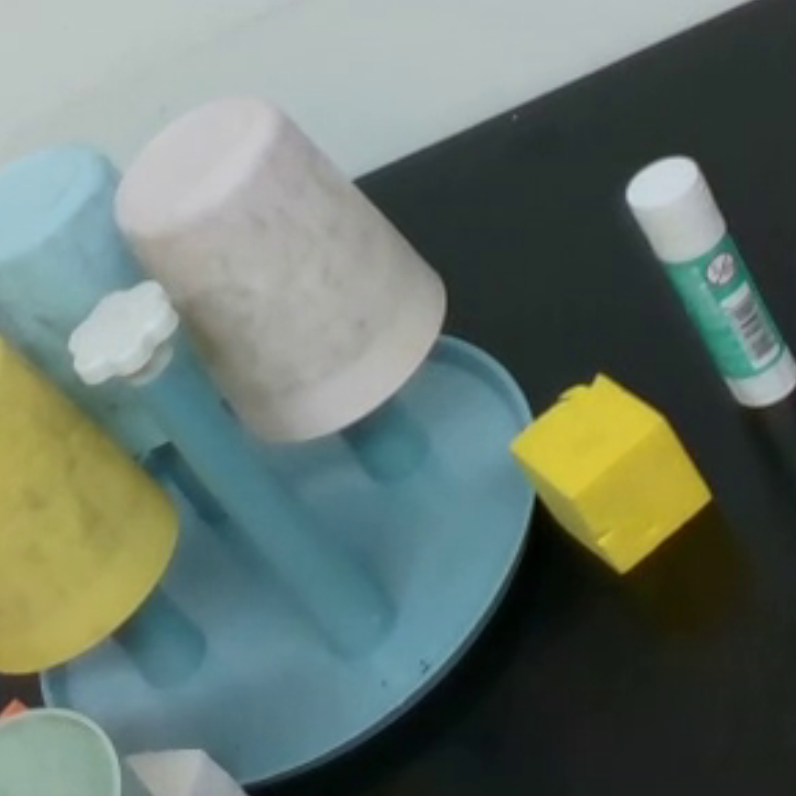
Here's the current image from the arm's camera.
### how wide would u say the yellow cube at (605, 462) is
Measure in inches. Reply in plain English.
About 1.6 inches.

